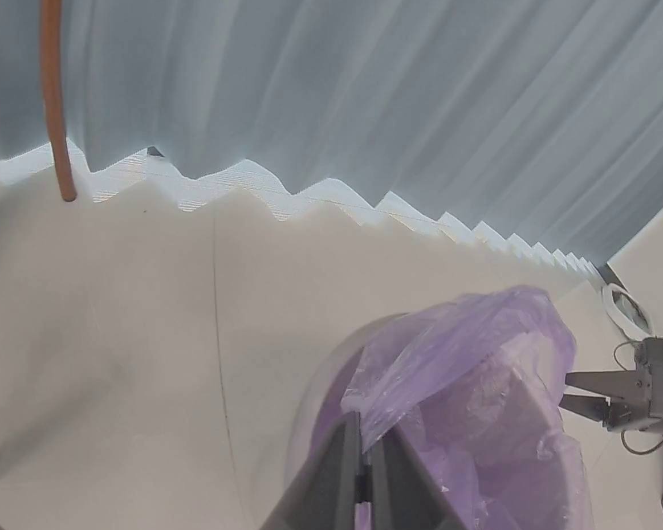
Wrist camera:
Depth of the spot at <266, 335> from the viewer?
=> 16.0 inches.
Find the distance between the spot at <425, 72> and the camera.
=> 19.7 inches.
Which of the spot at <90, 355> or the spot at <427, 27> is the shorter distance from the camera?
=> The spot at <90, 355>.
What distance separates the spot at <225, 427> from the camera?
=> 12.1 inches.
